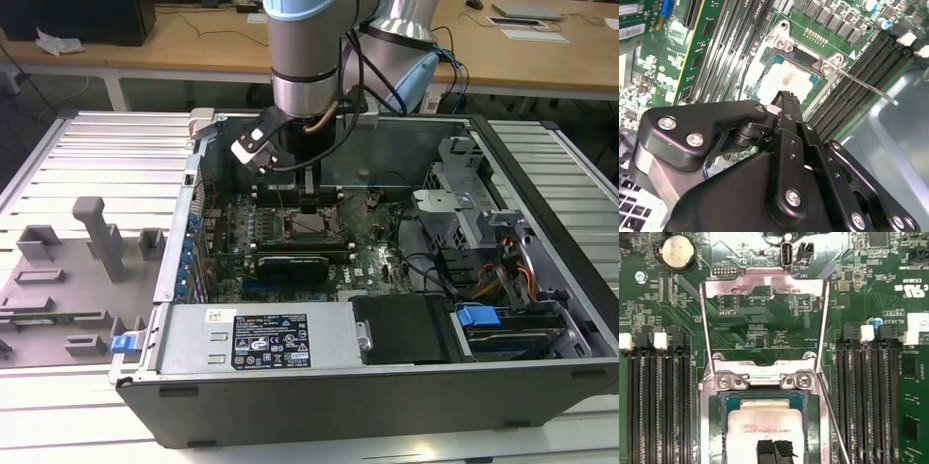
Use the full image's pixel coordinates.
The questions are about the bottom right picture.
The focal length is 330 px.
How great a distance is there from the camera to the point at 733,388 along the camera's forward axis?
193 mm

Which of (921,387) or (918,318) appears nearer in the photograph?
(921,387)

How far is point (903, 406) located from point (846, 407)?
31 millimetres

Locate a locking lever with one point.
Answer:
(841, 442)

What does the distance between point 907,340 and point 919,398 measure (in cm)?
3.1

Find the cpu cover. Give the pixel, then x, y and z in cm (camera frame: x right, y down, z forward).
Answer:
(765, 277), at (-0.6, -4.2, 19.4)

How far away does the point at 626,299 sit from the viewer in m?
0.20

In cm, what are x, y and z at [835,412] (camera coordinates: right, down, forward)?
(3.6, 3.8, 19.9)

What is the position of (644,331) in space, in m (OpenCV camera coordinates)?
(-0.079, -0.010, 0.195)

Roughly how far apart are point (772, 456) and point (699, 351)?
0.271 ft

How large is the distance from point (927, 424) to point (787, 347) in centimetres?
8.4

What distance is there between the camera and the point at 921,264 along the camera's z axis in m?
0.20

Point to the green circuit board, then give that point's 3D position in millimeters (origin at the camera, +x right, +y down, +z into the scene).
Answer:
(881, 291), at (65, -34, 203)

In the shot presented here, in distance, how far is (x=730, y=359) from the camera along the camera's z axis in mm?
198

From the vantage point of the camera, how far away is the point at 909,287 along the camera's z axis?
203mm

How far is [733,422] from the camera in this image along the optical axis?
0.19 metres

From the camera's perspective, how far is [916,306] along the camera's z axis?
204 millimetres

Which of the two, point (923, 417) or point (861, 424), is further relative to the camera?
point (861, 424)

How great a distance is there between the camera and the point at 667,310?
0.645 feet
